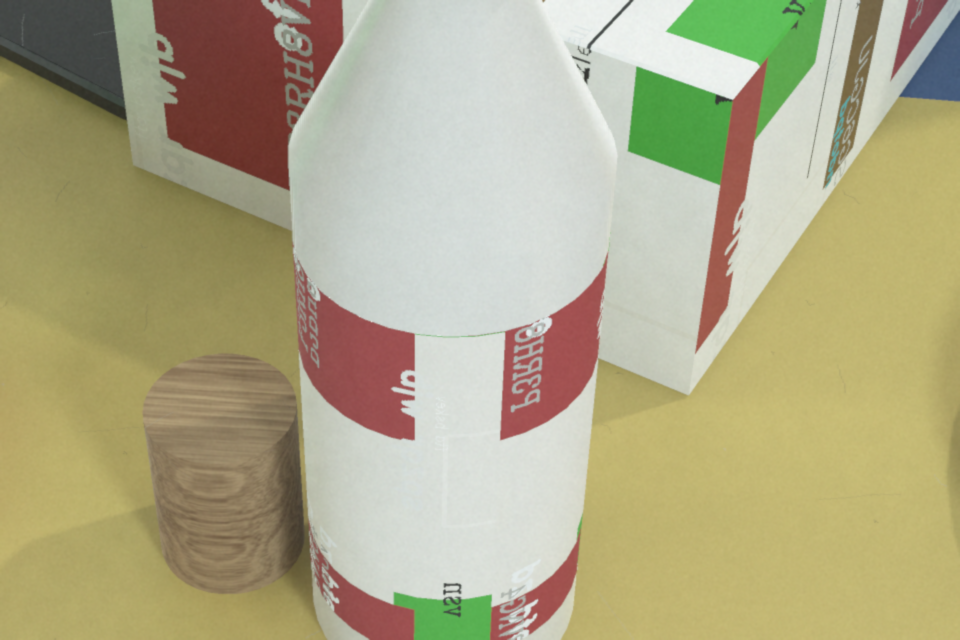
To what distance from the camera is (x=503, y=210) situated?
329 mm

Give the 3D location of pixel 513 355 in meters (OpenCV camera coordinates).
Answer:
(0.006, 0.007, 0.350)

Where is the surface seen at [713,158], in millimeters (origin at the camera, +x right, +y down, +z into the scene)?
(56, -39, 440)

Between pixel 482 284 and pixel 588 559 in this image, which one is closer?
pixel 482 284

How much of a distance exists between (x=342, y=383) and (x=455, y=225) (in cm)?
5.1

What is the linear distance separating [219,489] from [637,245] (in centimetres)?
12.7

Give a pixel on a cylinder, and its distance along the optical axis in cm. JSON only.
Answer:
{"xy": [226, 472], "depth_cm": 41.2}

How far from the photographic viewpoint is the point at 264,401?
425mm

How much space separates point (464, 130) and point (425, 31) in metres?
0.019

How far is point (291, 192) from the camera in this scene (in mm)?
351

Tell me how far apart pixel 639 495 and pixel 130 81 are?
195 mm

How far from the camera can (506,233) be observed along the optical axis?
330 mm

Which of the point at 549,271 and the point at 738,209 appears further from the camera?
the point at 738,209

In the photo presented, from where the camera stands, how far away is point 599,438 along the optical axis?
1.584 ft

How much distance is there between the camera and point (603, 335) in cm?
49.7

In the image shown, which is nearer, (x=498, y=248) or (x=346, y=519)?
(x=498, y=248)

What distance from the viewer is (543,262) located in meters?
0.337

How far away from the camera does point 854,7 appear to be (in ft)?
1.634
